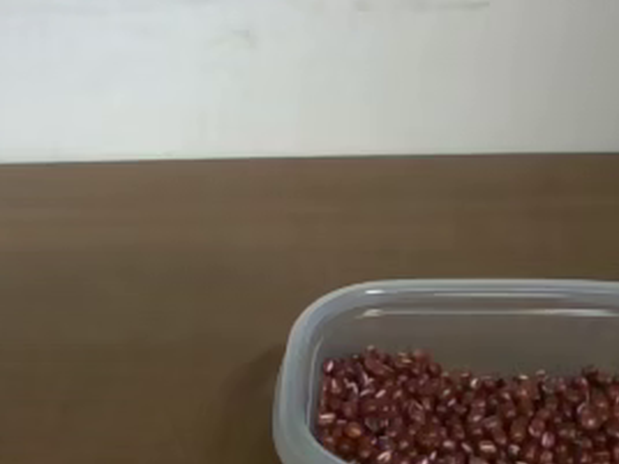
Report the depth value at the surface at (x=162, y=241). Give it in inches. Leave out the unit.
19.7
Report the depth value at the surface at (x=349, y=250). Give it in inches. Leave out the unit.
18.9
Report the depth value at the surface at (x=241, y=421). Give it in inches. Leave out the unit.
13.5
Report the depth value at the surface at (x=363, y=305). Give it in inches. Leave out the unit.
11.7
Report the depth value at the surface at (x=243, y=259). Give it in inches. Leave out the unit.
18.7
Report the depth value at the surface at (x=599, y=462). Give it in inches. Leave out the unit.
10.0
